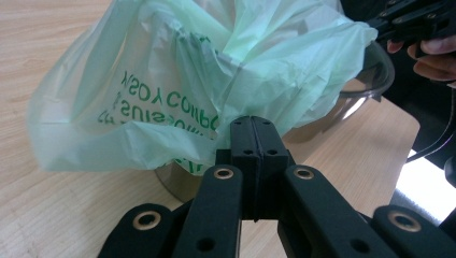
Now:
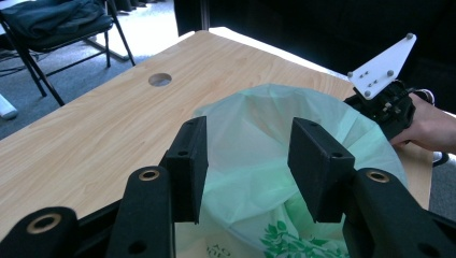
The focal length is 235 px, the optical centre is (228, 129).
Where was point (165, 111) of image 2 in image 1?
hidden
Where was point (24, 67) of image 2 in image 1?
out of view
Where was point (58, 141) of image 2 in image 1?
[16, 15]
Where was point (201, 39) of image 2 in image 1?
out of view
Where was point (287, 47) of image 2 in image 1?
hidden
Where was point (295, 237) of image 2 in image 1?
moved
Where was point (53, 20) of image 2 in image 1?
out of view
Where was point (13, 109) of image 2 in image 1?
out of view
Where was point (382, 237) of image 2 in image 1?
on the gripper
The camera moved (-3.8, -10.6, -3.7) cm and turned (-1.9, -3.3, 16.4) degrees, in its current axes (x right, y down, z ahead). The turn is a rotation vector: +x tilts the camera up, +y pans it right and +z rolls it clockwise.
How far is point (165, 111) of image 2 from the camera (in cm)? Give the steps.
In image 1: hidden, so can't triangulate
Depth by eye ≈ 44.2 cm
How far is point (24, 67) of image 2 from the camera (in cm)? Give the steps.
In image 1: out of view, so can't triangulate
Depth by eye ≈ 154.5 cm
